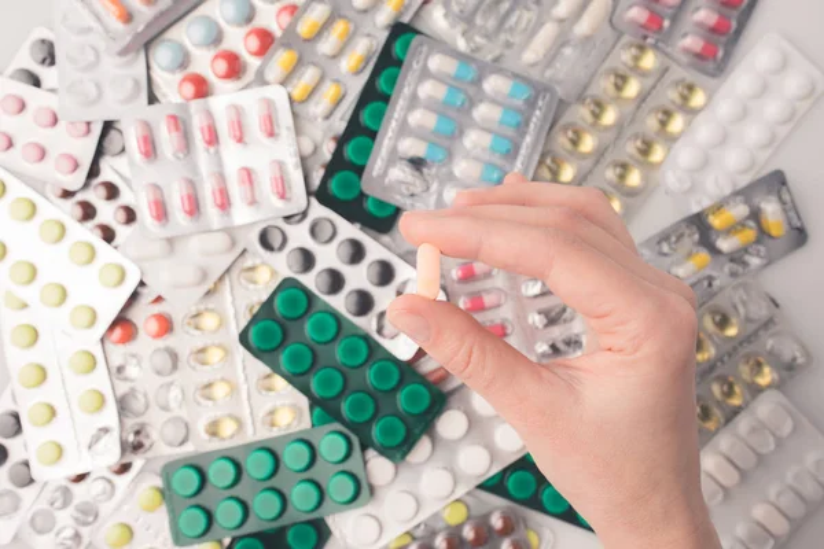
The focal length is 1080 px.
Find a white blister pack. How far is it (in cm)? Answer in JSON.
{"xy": [216, 162], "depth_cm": 47.4}
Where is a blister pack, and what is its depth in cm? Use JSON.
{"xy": [363, 142], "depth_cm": 47.7}
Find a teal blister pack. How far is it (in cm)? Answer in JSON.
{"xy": [342, 369], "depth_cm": 47.2}
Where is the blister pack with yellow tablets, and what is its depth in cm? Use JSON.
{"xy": [729, 236], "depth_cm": 48.0}
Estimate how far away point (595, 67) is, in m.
0.483
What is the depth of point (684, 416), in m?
0.385
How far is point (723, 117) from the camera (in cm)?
48.5
